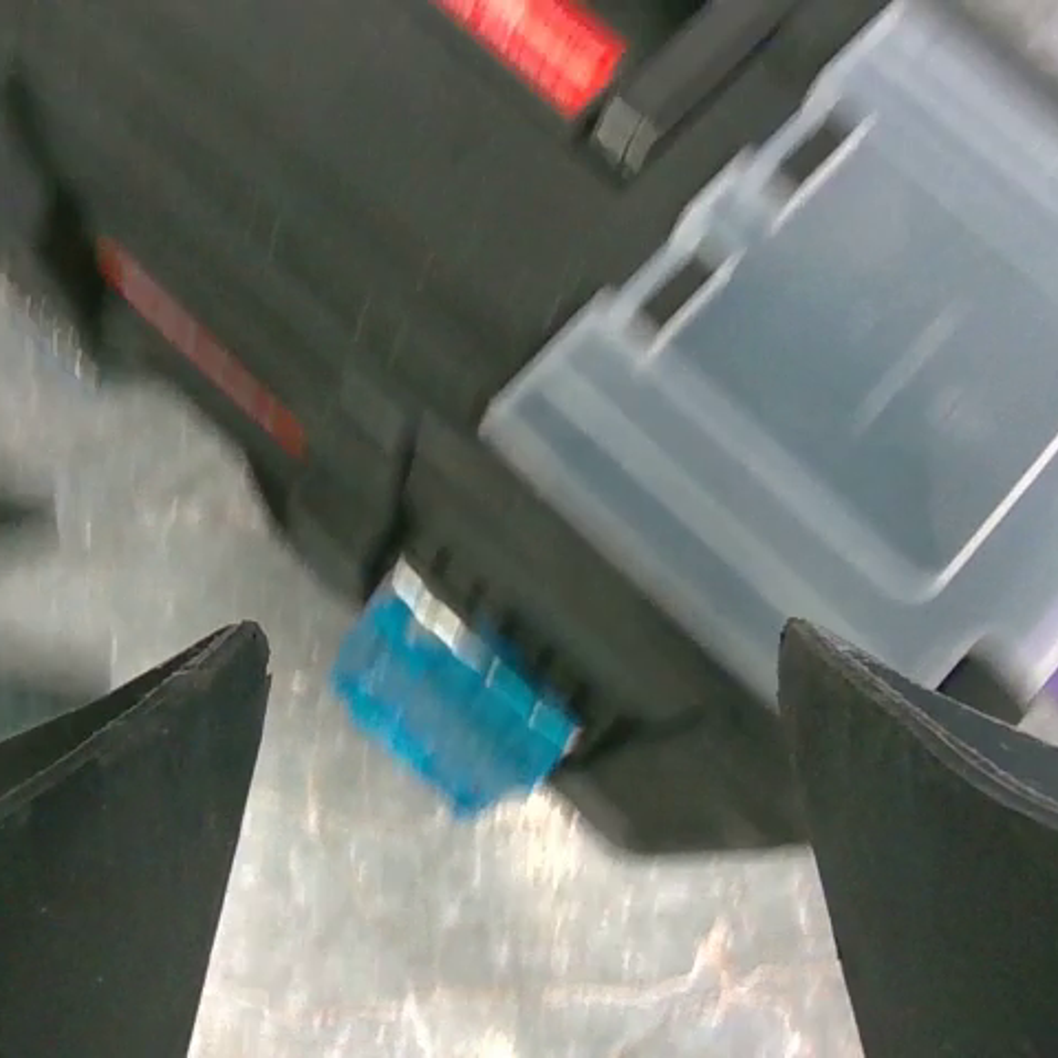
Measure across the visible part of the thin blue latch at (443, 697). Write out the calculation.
Physical span ≈ 6.5 cm
Edges: (359, 622), (538, 782)
Apparent span = √((538 − 359)² + (782 − 622)²) = 240 px
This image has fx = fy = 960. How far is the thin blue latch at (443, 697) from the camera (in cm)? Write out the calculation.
Depth = focal length × physical span ÷ apparent span = 960 × 6.5 ÷ 240 = 26.0 cm
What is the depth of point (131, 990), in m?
0.100
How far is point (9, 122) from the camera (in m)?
0.223
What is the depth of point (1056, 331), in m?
0.204
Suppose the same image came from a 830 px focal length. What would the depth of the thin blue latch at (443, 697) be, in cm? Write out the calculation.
Depth = focal length × physical span ÷ apparent span = 830 × 6.5 ÷ 240 = 22.5 cm
